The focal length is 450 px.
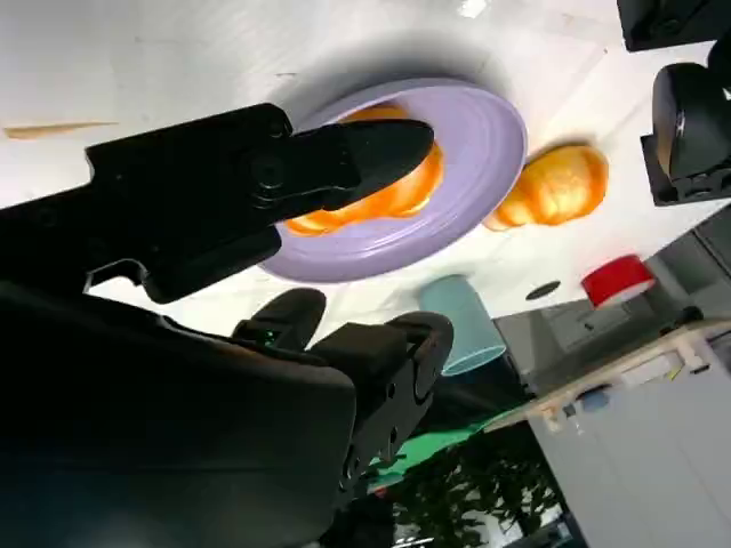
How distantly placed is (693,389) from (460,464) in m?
2.495

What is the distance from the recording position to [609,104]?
32.7 centimetres

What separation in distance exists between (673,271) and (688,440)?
73.7 cm

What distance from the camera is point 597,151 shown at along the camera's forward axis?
0.352 metres

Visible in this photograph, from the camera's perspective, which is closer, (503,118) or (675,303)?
(503,118)

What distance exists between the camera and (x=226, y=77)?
0.204 metres

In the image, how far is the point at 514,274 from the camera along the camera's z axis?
0.583m

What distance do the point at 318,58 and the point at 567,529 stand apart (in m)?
4.479

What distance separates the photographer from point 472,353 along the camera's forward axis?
46.8 centimetres

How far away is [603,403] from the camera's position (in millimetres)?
2128

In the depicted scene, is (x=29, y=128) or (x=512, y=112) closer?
(x=29, y=128)

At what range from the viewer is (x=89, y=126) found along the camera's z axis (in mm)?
201

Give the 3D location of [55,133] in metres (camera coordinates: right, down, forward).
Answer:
(-0.139, -0.065, 0.198)

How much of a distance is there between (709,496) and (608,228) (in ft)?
6.641

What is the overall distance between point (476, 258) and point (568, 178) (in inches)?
6.52

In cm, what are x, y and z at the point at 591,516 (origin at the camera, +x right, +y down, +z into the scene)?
(120.9, 128.5, 238.4)

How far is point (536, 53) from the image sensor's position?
258 mm

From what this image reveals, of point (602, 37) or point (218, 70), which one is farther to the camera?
point (602, 37)

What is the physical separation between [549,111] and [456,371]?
30.6 cm

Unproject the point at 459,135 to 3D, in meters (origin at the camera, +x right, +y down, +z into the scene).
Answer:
(0.061, -0.094, 0.292)

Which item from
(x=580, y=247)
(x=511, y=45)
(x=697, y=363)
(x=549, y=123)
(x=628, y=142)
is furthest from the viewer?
(x=697, y=363)

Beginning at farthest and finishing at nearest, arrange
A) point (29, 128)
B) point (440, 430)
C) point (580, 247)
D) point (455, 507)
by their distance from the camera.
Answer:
point (455, 507) > point (440, 430) > point (580, 247) > point (29, 128)

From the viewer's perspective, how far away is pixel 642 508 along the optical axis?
2.138m
